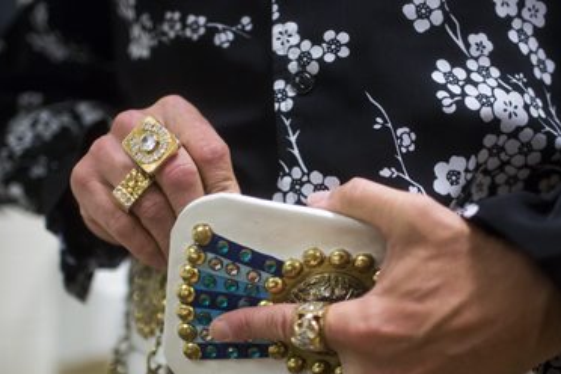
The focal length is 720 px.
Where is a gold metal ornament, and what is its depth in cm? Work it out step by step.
Pixel: (320, 288)
Opposite edges: (294, 368), (337, 249)
Span in pixels = √((337 − 294)² + (368 − 249)²) = 127 px
Real span ≈ 7.3 cm
Depth = focal length × real span / span in pixels = 720 × 7.3 / 127 = 41.4 cm
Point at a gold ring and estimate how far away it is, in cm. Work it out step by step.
Pixel: (150, 145)
Opposite edges: (148, 175), (153, 118)
Span in pixels = √((153 − 148)² + (175 − 118)²) = 57 px
Real span ≈ 3.5 cm
Depth = focal length × real span / span in pixels = 720 × 3.5 / 57 = 44.2 cm
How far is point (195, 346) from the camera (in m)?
0.436
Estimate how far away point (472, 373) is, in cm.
37.0
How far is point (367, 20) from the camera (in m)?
0.454
